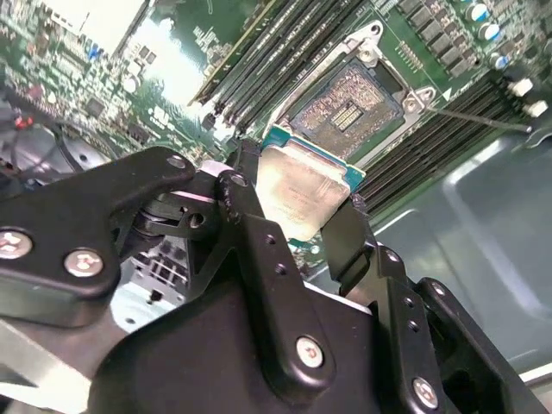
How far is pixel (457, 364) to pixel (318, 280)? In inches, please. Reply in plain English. The direct distance between pixel (457, 364) and pixel (318, 280) works out to 8.5 inches.
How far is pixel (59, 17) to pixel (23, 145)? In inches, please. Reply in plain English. The direct distance between pixel (59, 17) and pixel (23, 145) works out to 4.0 inches.
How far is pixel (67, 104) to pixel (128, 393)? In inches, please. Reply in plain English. The direct distance between pixel (67, 104) and pixel (128, 393) works out to 9.5 inches.
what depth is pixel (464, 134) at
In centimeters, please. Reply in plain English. Seen from the camera, pixel (464, 134) lies at a depth of 23.7 centimeters.
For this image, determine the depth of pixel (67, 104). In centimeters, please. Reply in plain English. Relative to the camera, pixel (67, 104) sits at a depth of 23.3 centimeters.
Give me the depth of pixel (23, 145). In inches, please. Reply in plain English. Pixel (23, 145) sits 9.7 inches from the camera.
